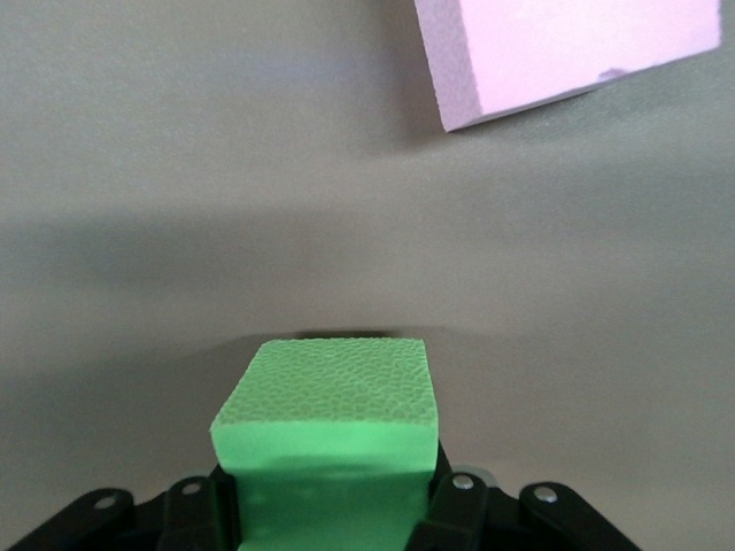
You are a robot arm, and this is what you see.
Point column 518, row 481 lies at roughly 210mm from the camera.
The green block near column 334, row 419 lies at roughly 114mm from the camera.
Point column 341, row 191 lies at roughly 174mm from the camera.
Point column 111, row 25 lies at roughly 159mm from the camera.
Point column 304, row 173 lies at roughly 172mm from the camera.
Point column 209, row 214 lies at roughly 176mm from the camera.
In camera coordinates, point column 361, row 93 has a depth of 163mm.
